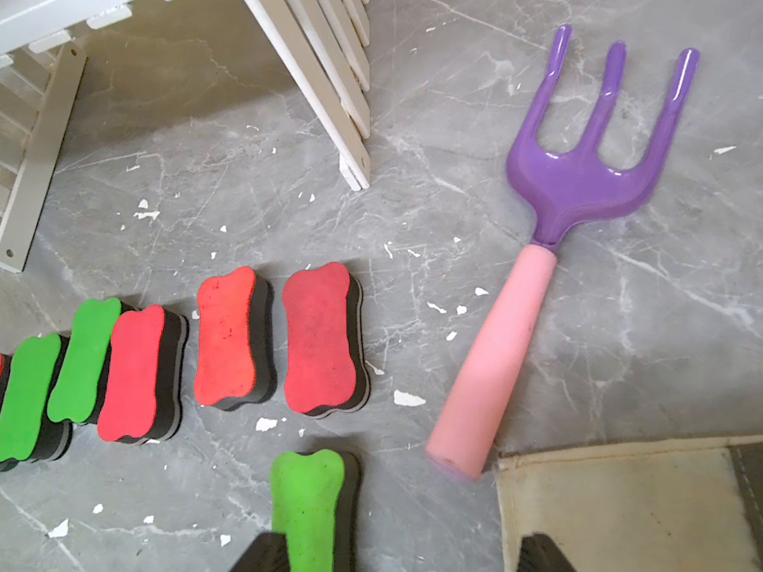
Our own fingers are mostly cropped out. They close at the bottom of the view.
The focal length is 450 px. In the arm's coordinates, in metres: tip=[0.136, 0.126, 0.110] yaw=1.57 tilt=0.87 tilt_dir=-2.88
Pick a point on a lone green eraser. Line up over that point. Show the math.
Lone green eraser: at (315, 544)
Where the gripper would land: (473, 524)
Gap right in the picture ≈ -0.064 m
Gap up in the picture ≈ -0.008 m
Picture right, in the arm's axes = (cos(yaw), sin(yaw)) = (cos(1.57), sin(1.57)) = (0.001, 1.000)
Picture up, in the arm's axes = (-sin(yaw), cos(yaw)) = (-1.000, 0.001)
Move = gap right · picture right + gap up · picture up = -0.064 · (0.001, 1.000) + (-0.008) · (-1.000, 0.001) = (0.008, -0.064) m
New position = tip + move = (0.136, 0.126) + (0.008, -0.064) = (0.144, 0.062) m
Distance to move = √(0.008² + (-0.064)²) = 0.064 m
Lined up before moving (within 0.02 m)? 0.064 ≥ 0.02, so no
